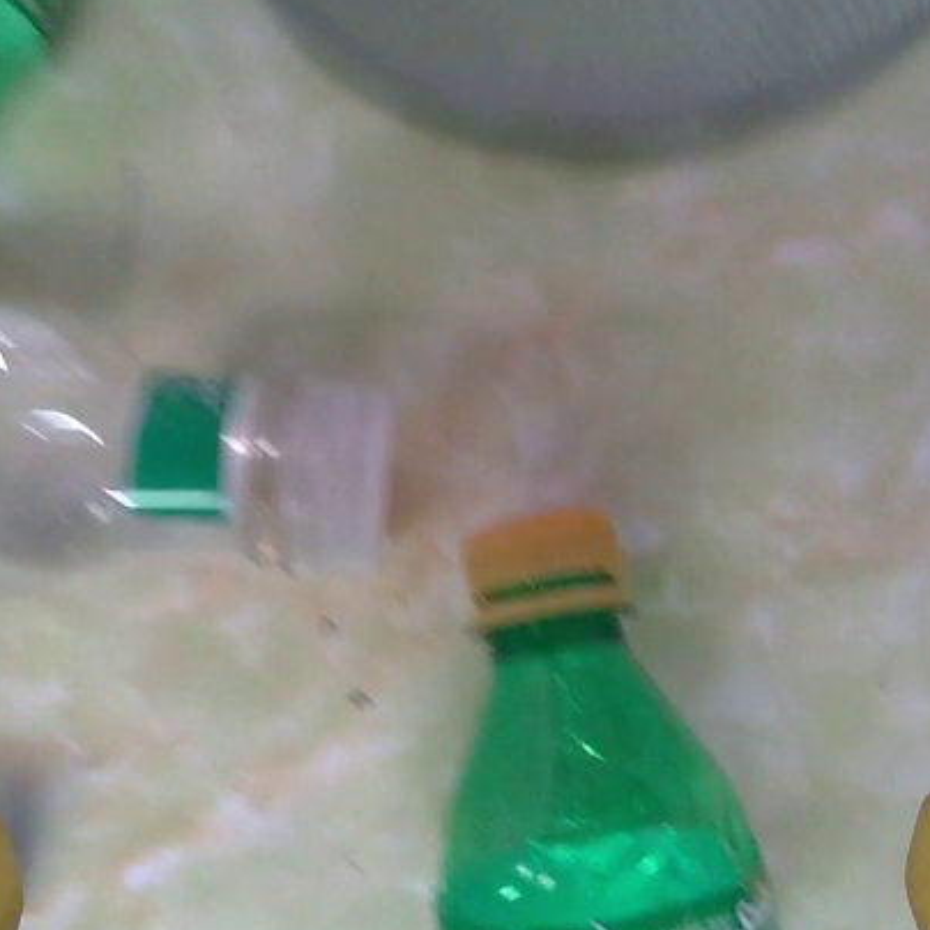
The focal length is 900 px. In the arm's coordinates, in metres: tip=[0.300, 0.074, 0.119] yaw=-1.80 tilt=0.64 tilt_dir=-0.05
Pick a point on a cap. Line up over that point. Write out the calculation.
Cap: pixel (542, 565)
Where the gripper would land: (506, 782)
Gap right in the image ≈ 0.006 m
Gap up in the image ≈ 0.038 m
Image right, in the arm's axes = (cos(yaw), sin(yaw)) = (cos(-1.80), sin(-1.80)) = (-0.227, -0.974)
Image up, in the arm's axes = (-sin(yaw), cos(yaw)) = (0.974, -0.227)
Move = gap right × image right + gap up × image up = 0.006 × (-0.227, -0.974) + 0.038 × (0.974, -0.227) = (0.036, -0.014) m
Target = tip + move = (0.300, 0.074) + (0.036, -0.014) = (0.336, 0.060) m
Length of the move = √(0.036² + (-0.014)²) = 0.039 m
Lined up already (within 0.02 m)? 0.039 ≥ 0.02, so no
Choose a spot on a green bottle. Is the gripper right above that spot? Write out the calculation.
Green bottle: pixel (604, 905)
Where the gripper would land: (506, 782)
Gap right in the image ≈ 0.015 m
Gap up in the image ≈ -0.017 m
Image right, in the arm's axes = (cos(yaw), sin(yaw)) = (cos(-1.80), sin(-1.80)) = (-0.227, -0.974)
Image up, in the arm's axes = (-sin(yaw), cos(yaw)) = (0.974, -0.227)
Move = gap right × image right + gap up × image up = 0.015 × (-0.227, -0.974) + (-0.017) × (0.974, -0.227) = (-0.020, -0.011) m
Target = tip + move = (0.300, 0.074) + (-0.020, -0.011) = (0.280, 0.063) m
Length of the move = √((-0.020)² + (-0.011)²) = 0.023 m
Lined up (within 0.02 m)? 0.023 ≥ 0.02, so no
